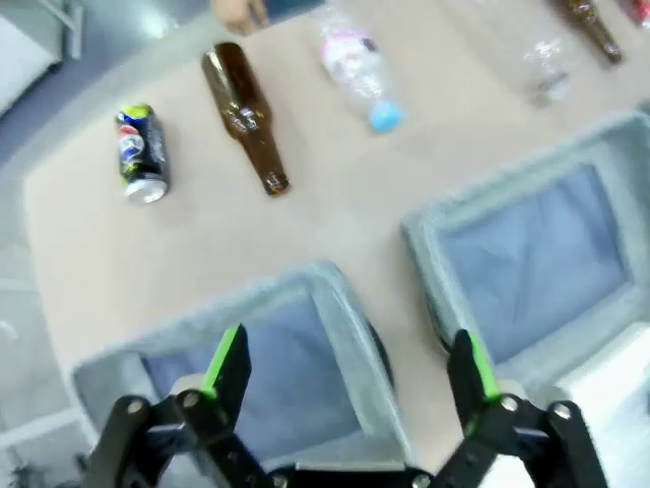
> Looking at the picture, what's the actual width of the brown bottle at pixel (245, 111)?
49 millimeters
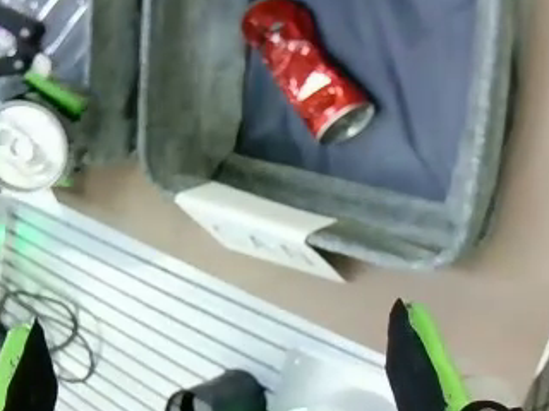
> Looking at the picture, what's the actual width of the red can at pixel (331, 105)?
43 millimeters
